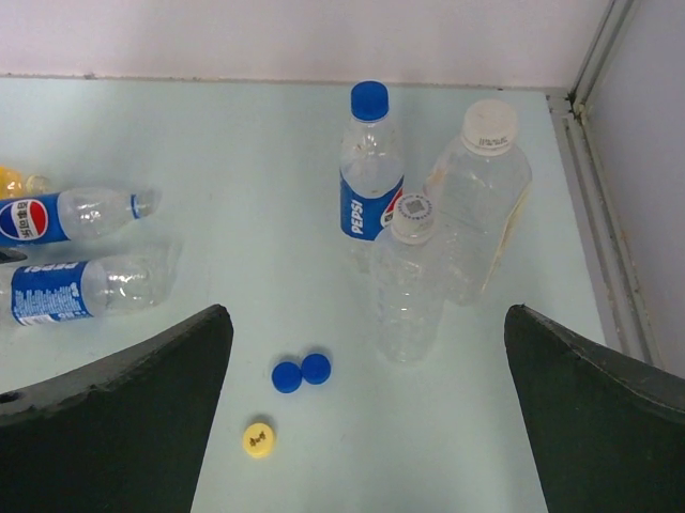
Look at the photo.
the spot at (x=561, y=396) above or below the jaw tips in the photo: below
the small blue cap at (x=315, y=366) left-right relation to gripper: left
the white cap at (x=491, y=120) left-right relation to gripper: right
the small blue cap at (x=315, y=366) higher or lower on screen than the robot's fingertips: lower
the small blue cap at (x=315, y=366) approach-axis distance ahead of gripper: 13.0 cm
